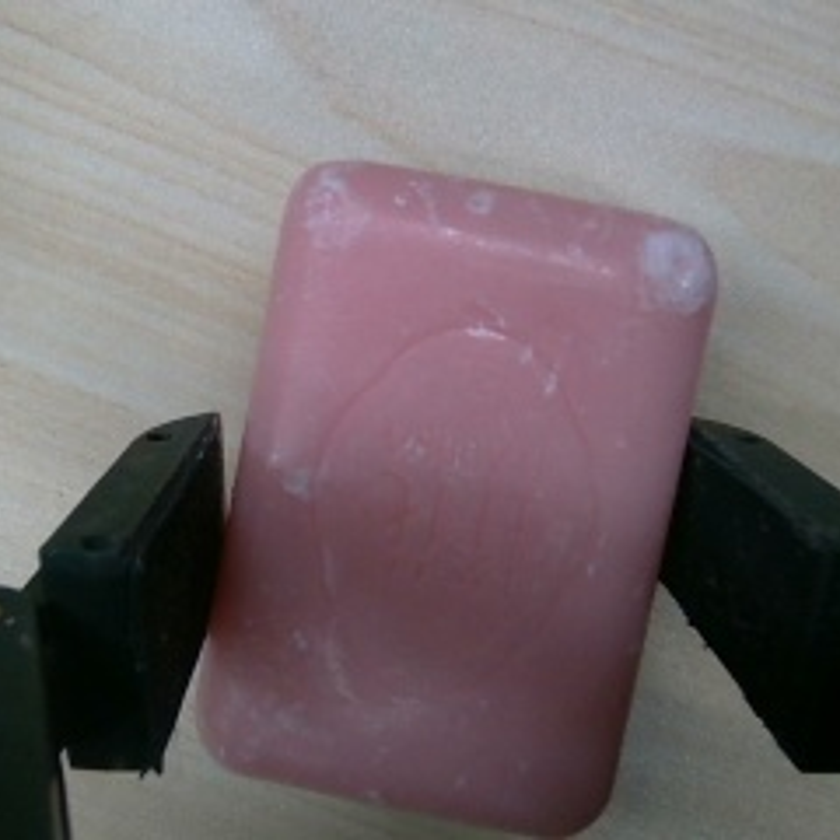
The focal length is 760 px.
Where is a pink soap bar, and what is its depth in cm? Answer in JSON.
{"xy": [488, 323], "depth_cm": 7.6}
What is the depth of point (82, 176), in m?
0.117
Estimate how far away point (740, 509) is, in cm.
7.7
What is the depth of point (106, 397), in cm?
11.9
